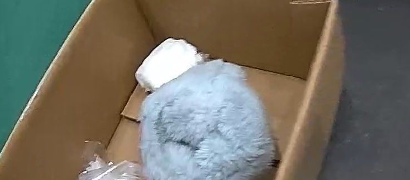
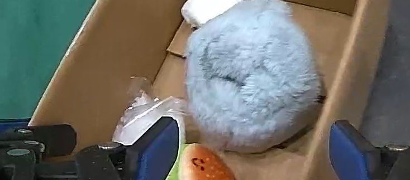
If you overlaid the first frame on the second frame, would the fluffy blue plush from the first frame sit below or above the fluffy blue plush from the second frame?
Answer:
below
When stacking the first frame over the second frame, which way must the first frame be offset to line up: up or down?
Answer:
up
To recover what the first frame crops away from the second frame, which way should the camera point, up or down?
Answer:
down
